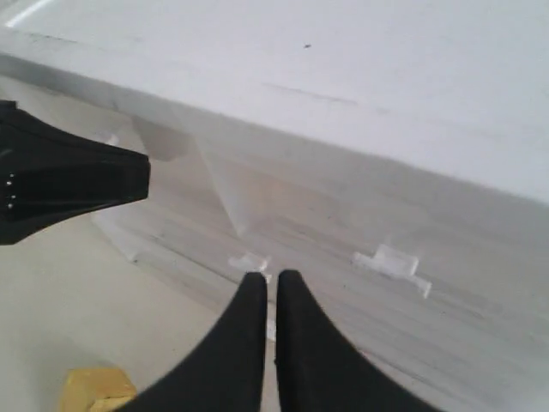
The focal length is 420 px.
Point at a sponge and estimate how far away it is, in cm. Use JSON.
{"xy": [93, 389], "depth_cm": 30.4}
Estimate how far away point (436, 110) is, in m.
0.13
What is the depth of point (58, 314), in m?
0.41
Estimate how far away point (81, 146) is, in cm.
21.7
